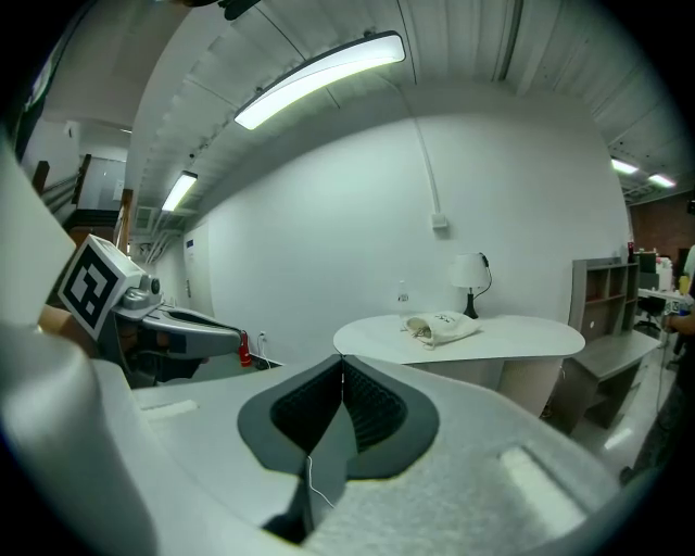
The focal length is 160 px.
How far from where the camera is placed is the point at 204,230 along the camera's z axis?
2110mm

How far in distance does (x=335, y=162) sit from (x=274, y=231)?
2.714 ft

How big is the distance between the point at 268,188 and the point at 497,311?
7.094 feet

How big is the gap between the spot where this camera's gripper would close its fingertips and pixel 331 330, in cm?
125.0

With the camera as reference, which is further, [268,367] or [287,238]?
[268,367]

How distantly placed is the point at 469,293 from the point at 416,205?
628mm

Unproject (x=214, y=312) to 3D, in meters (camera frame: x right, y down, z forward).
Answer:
(-2.040, 0.580, 2.112)

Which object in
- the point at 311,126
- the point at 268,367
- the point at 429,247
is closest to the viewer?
the point at 429,247

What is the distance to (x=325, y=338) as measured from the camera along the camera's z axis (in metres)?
1.317

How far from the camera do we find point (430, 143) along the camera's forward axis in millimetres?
874

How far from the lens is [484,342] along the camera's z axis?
1.696 ft

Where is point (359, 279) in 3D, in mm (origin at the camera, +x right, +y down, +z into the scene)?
(98, 34, 1161)

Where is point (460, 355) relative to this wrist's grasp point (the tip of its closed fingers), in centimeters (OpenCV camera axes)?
(41.7, 23.6, 37.5)

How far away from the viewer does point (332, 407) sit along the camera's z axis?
0.293 ft

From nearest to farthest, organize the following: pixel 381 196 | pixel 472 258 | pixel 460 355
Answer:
pixel 460 355, pixel 472 258, pixel 381 196

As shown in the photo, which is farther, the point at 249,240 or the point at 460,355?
the point at 249,240

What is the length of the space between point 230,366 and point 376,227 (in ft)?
7.457

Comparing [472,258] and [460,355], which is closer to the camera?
[460,355]

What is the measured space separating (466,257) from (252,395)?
0.962 meters

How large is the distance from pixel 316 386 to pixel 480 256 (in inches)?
37.50

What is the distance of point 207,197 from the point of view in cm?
209.4

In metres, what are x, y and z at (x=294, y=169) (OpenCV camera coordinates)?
(-0.472, -0.966, 1.325)

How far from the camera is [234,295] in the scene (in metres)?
1.824

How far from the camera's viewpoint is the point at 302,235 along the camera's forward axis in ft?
4.364

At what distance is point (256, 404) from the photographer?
4.6 cm

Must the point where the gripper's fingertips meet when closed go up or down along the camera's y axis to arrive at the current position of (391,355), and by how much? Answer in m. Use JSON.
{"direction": "down", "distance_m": 0.255}

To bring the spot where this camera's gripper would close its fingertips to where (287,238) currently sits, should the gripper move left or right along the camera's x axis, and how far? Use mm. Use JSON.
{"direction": "left", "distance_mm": 519}
